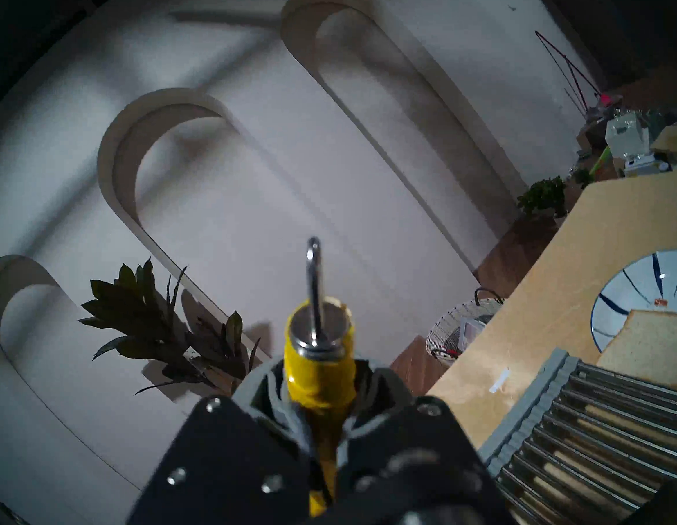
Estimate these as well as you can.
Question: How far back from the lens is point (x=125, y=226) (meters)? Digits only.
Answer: 1.29

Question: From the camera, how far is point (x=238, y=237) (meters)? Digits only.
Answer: 1.63

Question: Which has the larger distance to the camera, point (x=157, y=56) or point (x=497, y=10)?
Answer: point (x=497, y=10)

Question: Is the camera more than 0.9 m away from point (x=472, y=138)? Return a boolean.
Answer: True

